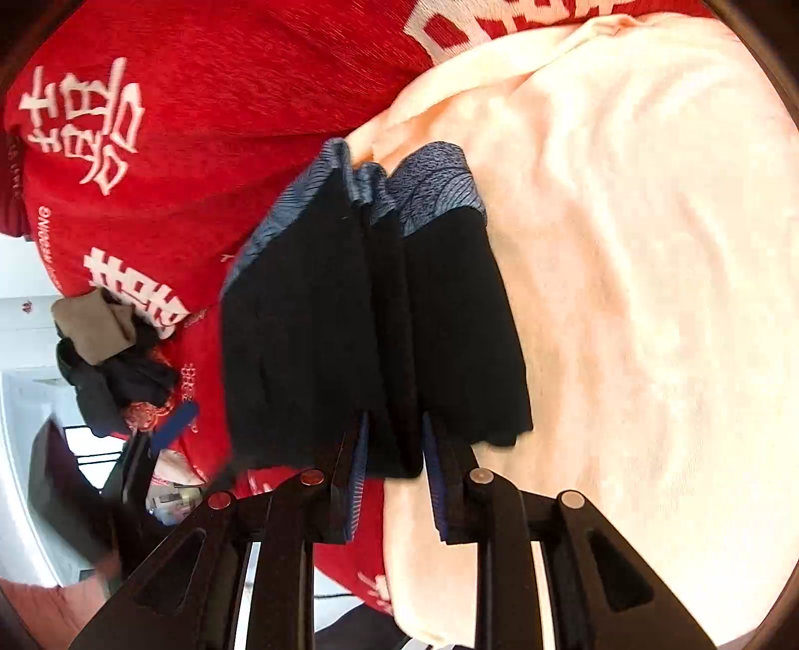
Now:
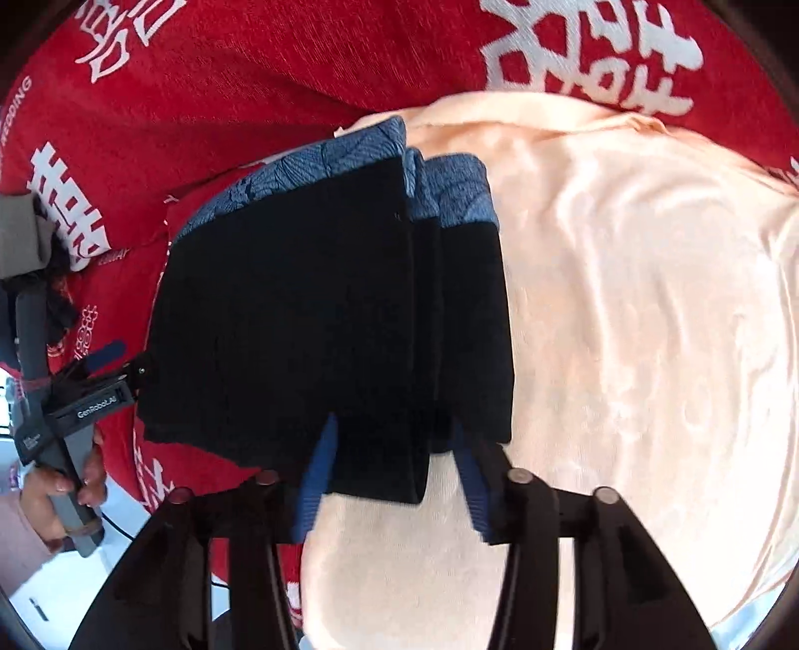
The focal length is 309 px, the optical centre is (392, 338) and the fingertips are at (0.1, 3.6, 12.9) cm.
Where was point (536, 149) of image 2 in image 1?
[513, 101]
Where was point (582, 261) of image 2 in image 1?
[589, 207]
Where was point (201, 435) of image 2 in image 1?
[275, 455]
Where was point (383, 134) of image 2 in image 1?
[322, 160]
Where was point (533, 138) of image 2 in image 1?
[507, 90]
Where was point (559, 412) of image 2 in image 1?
[591, 389]
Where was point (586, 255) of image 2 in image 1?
[593, 198]
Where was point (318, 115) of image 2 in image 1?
[306, 152]
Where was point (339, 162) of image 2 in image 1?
[304, 195]
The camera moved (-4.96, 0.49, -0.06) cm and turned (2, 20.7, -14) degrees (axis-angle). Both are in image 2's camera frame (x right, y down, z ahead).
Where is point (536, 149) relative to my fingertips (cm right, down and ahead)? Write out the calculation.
Match in image 1: (513, 101)
Lens distortion: too large to triangulate
Estimated depth ≈ 17.0 cm
Right of the camera ≈ 10.2 cm
Down from the camera ≈ -13.3 cm
Offset = (right, down, depth) − fingertips = (10.2, -13.3, 17.0) − (0.1, 3.6, 12.9) = (10.1, -16.9, 4.1) cm
Is that point where the fingertips would close? no
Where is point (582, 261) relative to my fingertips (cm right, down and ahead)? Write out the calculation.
Match in image 1: (589, 207)
Lens distortion: large, but it has little effect on this depth
Corrected for the turn = (589, 207) rotated by (-2, -20.7, 14) degrees = (476, 269)
Shift in x = 476 − 582 = -106 px
Pixels from centre = 476 − 392 = 84 px
Depth = (focal length × move right − pixels from centre × move ahead) / shift = (309 × (-4.96) − 84 × (-0.06)) / (-106) = (-1532.64 − (-5.04)) / (-106) = -1527.6 / (-106) = 14.4 cm
Right of the camera ≈ 10.6 cm
Down from the camera ≈ -4.2 cm
Offset = (right, down, depth) − fingertips = (10.6, -4.2, 14.4) − (0.1, 3.6, 12.9) = (10.5, -7.8, 1.5) cm
Is that point where the fingertips would close? no
